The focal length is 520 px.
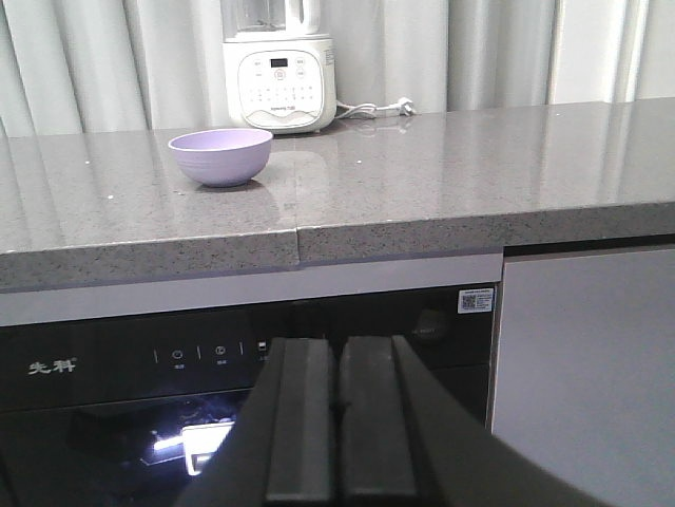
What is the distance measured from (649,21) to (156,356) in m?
1.16

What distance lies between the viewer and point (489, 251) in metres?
0.58

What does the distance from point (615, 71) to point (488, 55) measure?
27.1cm

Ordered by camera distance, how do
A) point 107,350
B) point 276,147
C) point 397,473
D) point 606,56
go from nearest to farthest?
point 397,473
point 107,350
point 276,147
point 606,56

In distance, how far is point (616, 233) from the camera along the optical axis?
0.58m

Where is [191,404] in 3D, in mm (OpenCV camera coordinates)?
(-172, 198, 622)

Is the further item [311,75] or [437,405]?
[311,75]

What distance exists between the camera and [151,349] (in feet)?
1.95

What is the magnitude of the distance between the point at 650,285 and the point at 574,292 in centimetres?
9.0

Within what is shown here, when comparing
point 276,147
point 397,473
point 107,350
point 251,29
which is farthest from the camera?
point 251,29

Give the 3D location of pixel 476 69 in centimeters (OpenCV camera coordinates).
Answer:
(30.0, -36.1, 113.4)

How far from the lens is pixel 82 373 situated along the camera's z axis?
0.60 metres

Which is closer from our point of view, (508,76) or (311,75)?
(311,75)

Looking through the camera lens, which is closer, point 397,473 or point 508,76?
point 397,473

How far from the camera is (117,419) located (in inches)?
24.43

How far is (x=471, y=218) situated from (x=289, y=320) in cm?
23.1

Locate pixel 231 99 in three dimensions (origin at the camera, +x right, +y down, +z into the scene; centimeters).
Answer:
(-19.2, -24.9, 95.7)

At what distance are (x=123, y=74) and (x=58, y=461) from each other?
751 mm

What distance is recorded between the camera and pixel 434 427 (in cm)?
8.1

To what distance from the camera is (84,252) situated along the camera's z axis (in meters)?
0.53

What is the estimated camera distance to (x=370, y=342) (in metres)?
0.11

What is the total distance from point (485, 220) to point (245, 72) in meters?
0.55

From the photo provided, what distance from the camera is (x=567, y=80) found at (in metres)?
1.15
